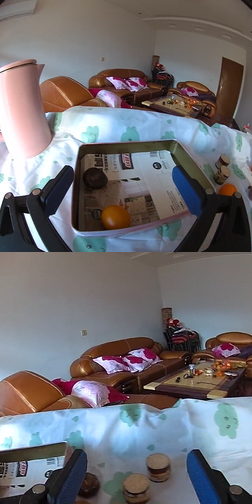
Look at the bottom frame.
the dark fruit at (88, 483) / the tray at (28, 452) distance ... 14.4cm
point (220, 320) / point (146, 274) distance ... 208.5cm
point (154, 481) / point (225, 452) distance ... 12.9cm
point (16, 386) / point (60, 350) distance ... 153.1cm
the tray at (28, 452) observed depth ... 28.3cm
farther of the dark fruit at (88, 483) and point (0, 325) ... Point (0, 325)
